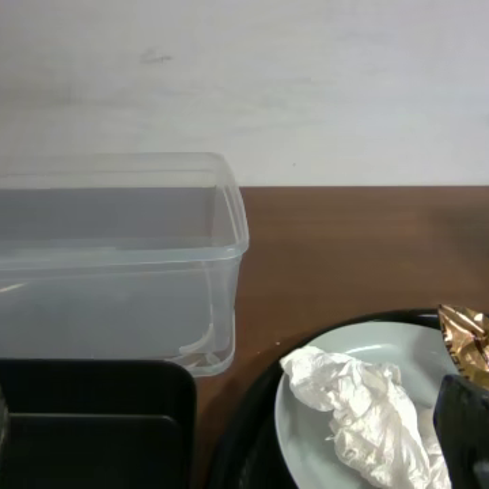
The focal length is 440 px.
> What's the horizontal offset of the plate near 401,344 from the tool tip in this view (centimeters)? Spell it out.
Fourteen centimetres to the right.
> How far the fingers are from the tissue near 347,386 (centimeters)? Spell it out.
Twenty-one centimetres.
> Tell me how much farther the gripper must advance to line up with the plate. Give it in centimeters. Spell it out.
Twenty centimetres.
